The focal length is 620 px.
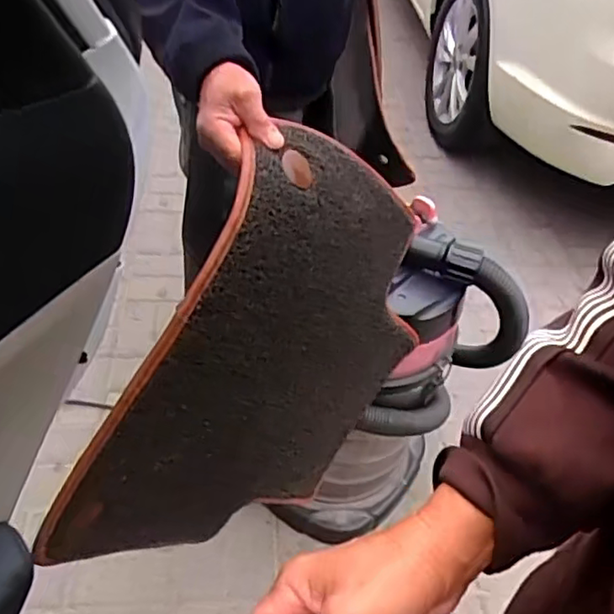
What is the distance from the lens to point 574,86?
4.975ft

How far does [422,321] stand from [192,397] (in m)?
0.432

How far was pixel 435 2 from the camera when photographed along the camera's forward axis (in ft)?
7.929

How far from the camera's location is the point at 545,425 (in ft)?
1.022

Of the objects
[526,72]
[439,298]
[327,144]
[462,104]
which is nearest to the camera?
[327,144]

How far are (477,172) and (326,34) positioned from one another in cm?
124.2

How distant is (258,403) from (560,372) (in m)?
0.415

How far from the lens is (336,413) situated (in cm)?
85.2

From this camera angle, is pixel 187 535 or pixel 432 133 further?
pixel 432 133

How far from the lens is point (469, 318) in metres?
1.714

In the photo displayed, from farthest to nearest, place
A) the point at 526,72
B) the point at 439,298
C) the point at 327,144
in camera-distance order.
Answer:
1. the point at 526,72
2. the point at 439,298
3. the point at 327,144

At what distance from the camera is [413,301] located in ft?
3.071

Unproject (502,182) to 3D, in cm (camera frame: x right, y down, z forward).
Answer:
(64.6, -41.3, 204.9)

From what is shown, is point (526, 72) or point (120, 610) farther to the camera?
point (526, 72)

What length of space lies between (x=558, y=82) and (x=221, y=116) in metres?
1.247

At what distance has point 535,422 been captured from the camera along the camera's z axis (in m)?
0.312

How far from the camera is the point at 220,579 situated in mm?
1177

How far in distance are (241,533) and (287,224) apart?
0.841m

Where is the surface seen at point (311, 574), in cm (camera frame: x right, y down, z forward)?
(0.2, 13.9, 32.1)

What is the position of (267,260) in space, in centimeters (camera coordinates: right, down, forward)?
(-3.7, -4.4, 58.0)

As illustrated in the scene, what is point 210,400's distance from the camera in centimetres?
62.6

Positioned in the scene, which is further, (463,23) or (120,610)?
(463,23)

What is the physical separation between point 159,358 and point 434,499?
0.290 m
